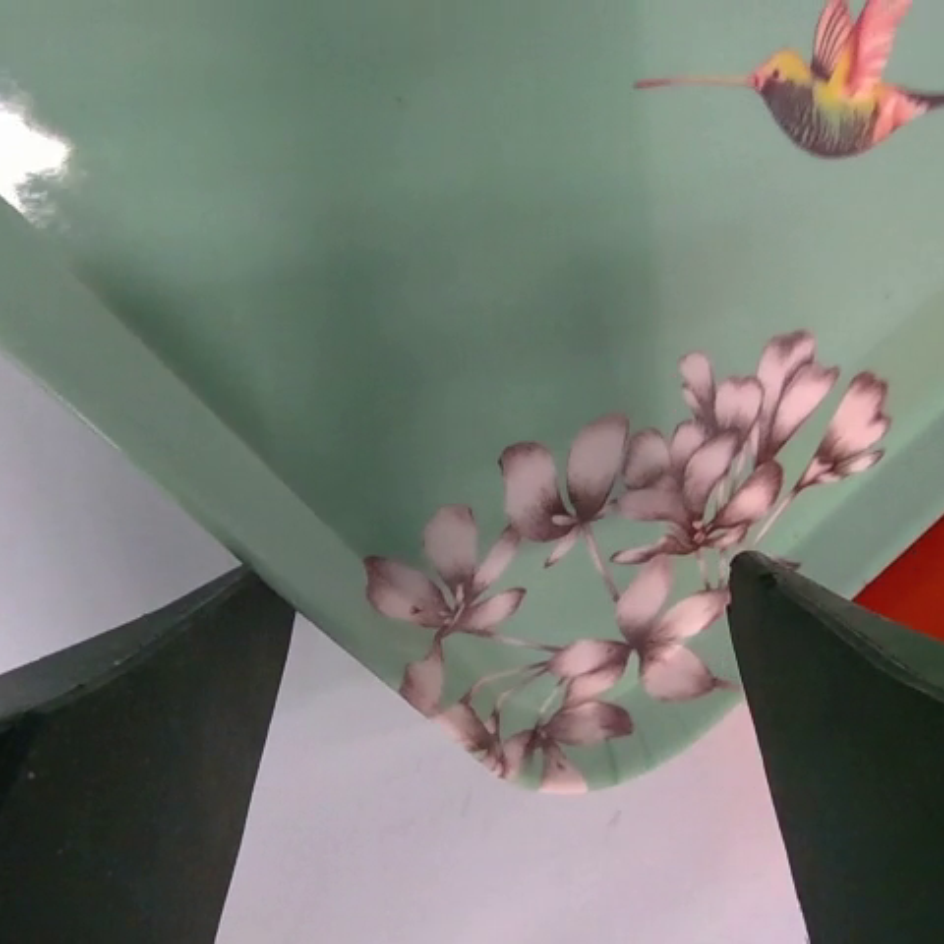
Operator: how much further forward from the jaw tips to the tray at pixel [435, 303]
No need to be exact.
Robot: 3 centimeters ahead.
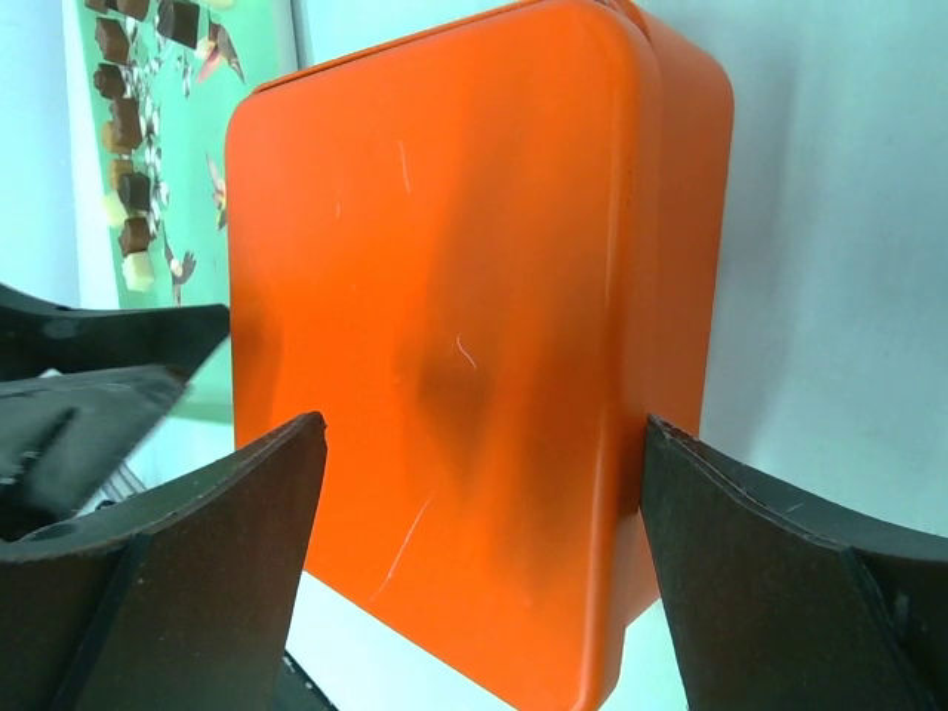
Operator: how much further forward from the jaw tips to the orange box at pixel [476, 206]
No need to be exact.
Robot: 4 centimeters ahead.
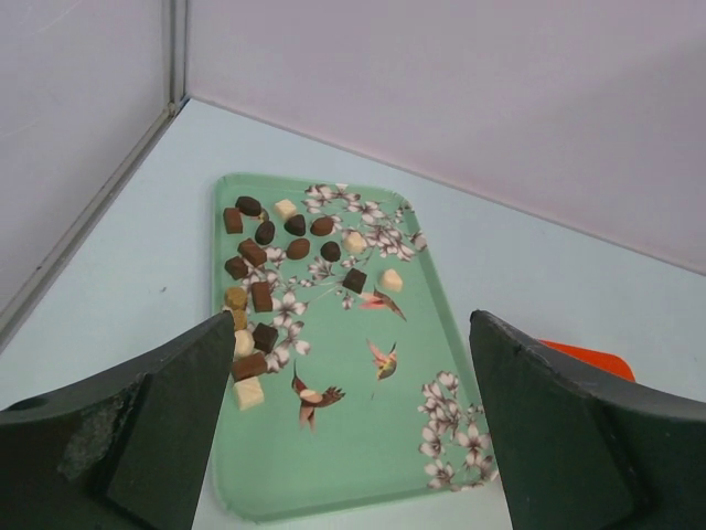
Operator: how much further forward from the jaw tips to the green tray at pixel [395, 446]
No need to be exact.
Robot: 6 centimeters ahead.
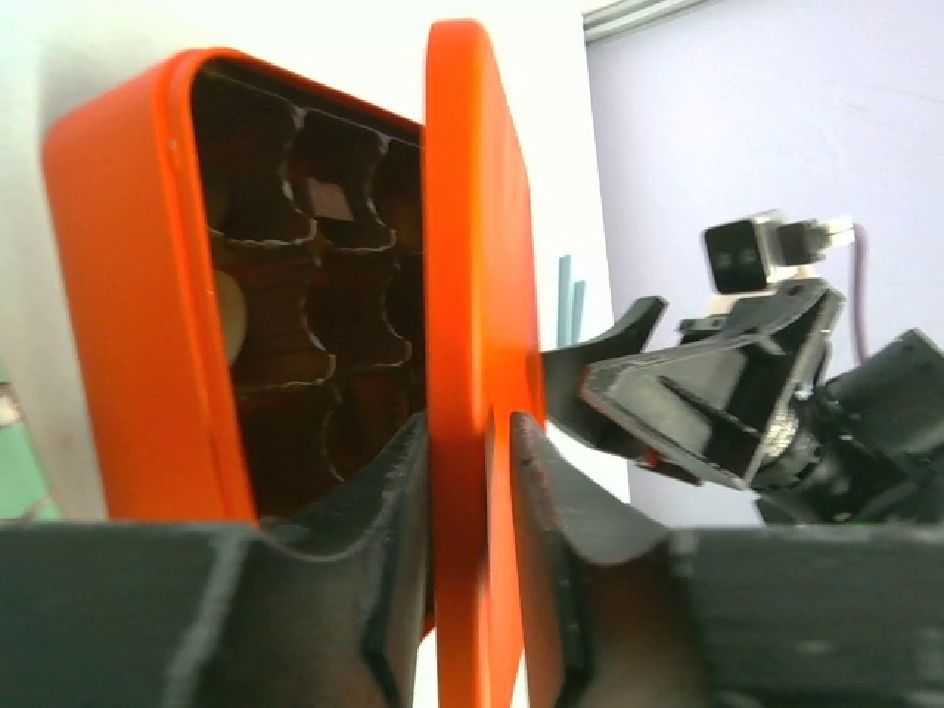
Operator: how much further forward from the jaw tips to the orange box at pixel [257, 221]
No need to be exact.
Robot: 7 centimeters ahead.
